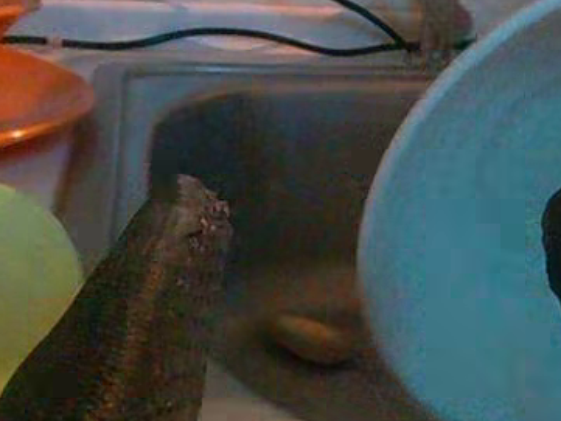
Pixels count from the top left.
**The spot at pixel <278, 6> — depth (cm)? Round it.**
Roughly 53 cm from the viewpoint.

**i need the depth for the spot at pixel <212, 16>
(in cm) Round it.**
Roughly 52 cm from the viewpoint.

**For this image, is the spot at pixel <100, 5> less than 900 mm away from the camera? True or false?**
True

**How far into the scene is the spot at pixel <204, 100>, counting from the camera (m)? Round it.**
Its depth is about 0.42 m.

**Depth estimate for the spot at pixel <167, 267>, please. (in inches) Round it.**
Close to 3 in.

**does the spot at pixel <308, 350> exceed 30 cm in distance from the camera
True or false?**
True

